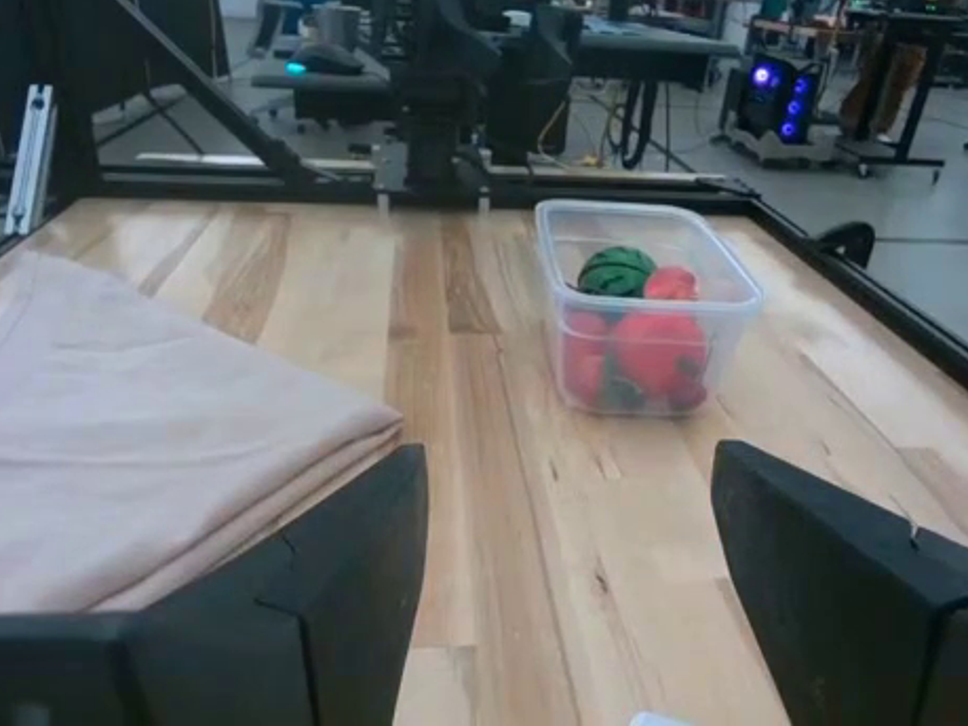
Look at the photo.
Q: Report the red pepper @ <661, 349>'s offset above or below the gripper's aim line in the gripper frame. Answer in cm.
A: 8 down
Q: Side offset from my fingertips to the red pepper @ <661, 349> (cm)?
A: 8 right
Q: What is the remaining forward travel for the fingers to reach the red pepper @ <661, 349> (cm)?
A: 27
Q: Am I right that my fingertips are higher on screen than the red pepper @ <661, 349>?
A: no
